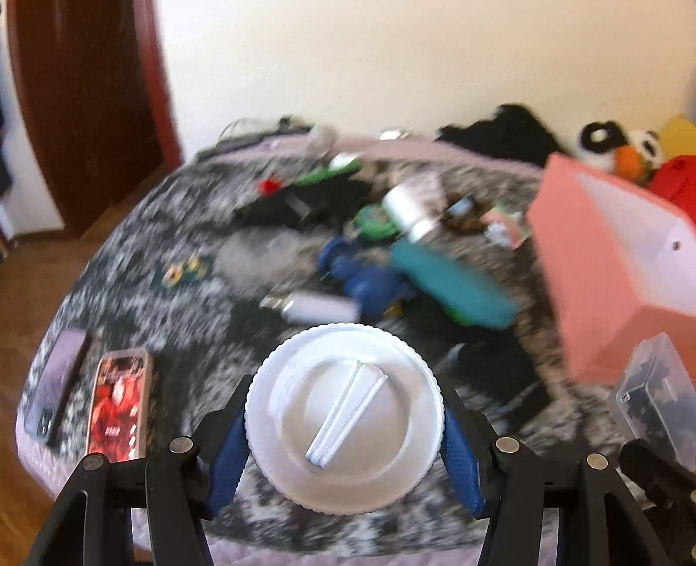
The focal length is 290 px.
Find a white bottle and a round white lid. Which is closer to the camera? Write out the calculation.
White bottle: at (305, 307), depth ≈ 28.6 cm
Round white lid: at (390, 446), depth ≈ 8.2 cm
Depths: 8.2 < 28.6
Closer to the camera: round white lid
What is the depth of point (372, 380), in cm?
8.6
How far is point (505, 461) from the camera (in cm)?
6.1
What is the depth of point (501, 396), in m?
0.22
